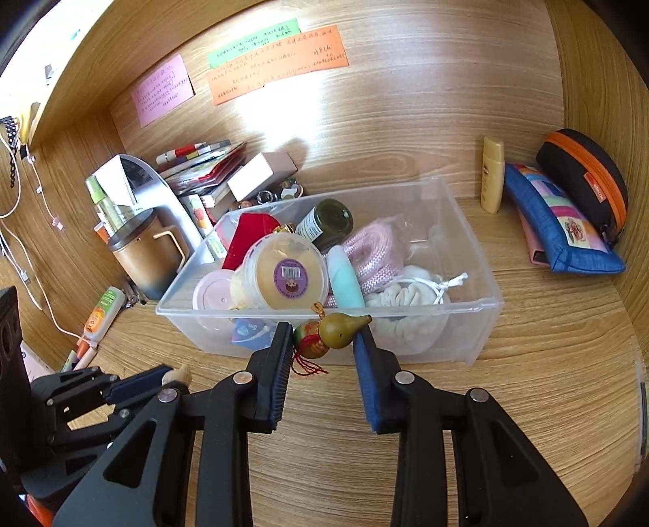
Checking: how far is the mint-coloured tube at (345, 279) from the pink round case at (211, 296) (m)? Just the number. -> 0.126
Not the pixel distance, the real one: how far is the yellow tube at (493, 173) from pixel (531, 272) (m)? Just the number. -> 0.134
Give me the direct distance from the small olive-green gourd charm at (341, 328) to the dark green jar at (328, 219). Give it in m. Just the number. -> 0.140
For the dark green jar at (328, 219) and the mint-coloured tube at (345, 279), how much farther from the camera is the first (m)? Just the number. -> 0.055
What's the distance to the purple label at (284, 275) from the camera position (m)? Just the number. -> 0.178
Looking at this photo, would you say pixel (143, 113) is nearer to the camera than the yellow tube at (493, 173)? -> No
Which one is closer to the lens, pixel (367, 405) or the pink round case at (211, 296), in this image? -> pixel (367, 405)
